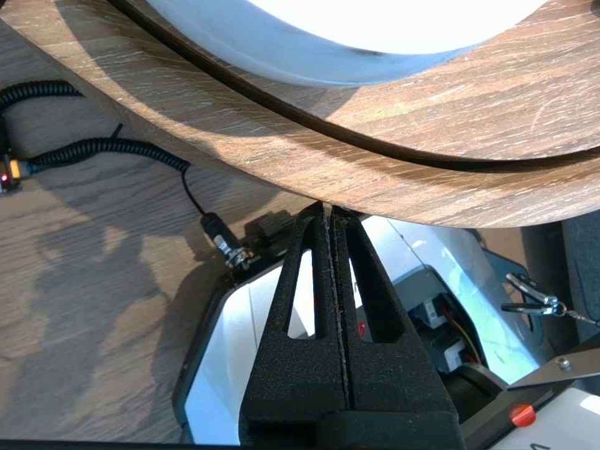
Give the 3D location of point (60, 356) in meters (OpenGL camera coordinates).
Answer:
(-0.384, -0.211, -0.636)

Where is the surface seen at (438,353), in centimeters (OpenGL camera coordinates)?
(20.0, -18.7, -58.7)

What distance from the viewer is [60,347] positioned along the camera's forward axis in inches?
24.97

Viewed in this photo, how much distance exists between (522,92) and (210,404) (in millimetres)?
458

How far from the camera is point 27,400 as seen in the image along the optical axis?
2.055 feet

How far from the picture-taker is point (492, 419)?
323 millimetres

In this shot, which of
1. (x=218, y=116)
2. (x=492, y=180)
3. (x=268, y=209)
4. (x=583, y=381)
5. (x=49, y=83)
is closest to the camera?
(x=218, y=116)

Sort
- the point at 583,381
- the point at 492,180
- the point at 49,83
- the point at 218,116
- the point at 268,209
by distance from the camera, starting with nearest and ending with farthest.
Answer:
the point at 218,116, the point at 492,180, the point at 583,381, the point at 49,83, the point at 268,209

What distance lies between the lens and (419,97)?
0.419 ft

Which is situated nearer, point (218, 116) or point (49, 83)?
point (218, 116)

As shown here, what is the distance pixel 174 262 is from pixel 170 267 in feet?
0.034

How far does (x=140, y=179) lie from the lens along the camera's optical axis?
2.131 feet

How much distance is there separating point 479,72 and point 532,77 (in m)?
0.027

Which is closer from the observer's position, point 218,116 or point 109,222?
point 218,116

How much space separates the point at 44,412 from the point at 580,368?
736mm

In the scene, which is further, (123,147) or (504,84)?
(123,147)

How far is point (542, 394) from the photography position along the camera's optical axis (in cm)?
32.2

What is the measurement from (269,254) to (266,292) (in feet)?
0.181

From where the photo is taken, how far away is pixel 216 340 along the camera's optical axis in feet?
1.531

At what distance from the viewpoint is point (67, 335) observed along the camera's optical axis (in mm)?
636

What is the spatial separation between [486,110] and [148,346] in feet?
2.220

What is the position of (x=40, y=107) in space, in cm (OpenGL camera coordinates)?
(-37.4, 17.0, -57.6)

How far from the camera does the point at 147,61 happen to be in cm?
10.3
